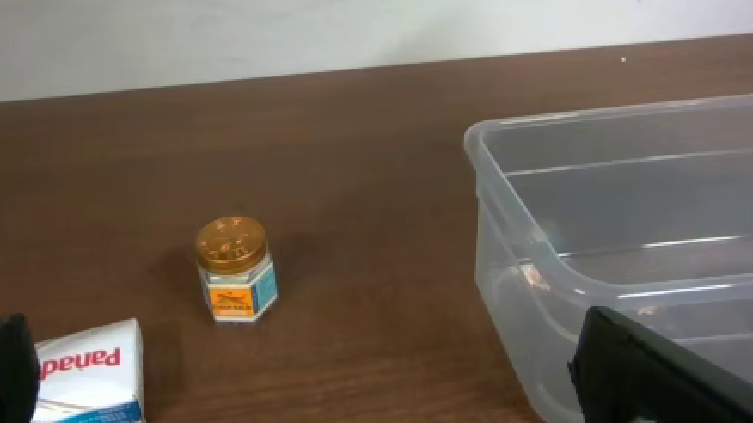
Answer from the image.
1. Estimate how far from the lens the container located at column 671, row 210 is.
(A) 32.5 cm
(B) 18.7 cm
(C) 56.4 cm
A
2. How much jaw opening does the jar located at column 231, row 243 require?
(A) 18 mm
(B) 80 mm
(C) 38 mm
C
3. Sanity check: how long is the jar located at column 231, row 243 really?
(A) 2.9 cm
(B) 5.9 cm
B
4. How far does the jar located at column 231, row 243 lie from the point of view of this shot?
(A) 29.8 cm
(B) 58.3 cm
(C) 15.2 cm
A
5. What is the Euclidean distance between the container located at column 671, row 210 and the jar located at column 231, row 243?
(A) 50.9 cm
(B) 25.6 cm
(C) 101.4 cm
B
